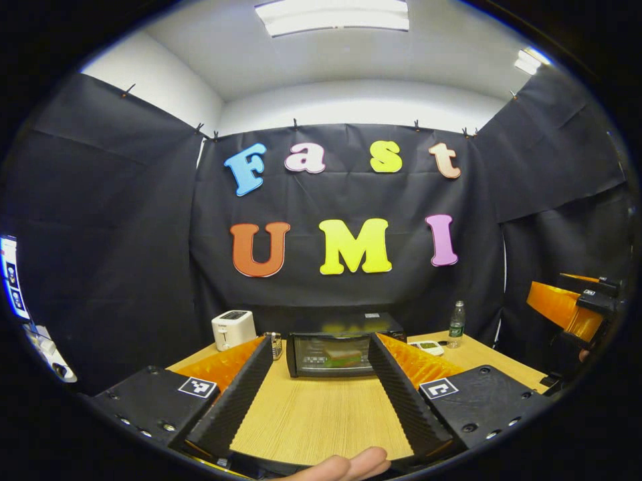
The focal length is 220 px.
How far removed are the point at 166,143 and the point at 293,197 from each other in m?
0.814

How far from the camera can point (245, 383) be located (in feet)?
0.279

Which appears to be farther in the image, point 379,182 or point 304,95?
point 304,95

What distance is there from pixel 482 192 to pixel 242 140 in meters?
1.503

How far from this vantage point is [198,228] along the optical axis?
996 mm

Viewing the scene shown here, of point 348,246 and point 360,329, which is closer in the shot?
point 360,329

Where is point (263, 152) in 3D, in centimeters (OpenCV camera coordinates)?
(-33.5, -58.3, 112.0)

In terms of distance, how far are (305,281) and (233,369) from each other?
89.4cm

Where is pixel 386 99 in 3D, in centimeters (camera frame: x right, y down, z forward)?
(60.8, -153.2, 153.6)

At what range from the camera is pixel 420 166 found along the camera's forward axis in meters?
1.049

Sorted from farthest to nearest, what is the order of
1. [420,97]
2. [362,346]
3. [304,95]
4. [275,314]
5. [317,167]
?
1. [304,95]
2. [420,97]
3. [317,167]
4. [275,314]
5. [362,346]

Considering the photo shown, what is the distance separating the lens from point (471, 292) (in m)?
0.899

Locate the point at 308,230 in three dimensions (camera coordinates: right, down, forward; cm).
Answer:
(-6.0, -5.7, 103.8)

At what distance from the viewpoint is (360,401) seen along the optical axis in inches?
15.12

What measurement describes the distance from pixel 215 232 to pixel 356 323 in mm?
844

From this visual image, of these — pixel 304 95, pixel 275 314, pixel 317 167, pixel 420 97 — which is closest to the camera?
pixel 275 314

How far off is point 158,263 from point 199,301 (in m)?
0.328

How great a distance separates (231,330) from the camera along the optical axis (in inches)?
25.84

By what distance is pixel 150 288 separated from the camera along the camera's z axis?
701 mm

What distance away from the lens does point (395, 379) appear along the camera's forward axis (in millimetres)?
85

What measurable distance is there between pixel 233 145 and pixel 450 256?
144.5 cm

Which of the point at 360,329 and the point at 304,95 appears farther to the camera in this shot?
the point at 304,95

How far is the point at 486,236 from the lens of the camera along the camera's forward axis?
928mm
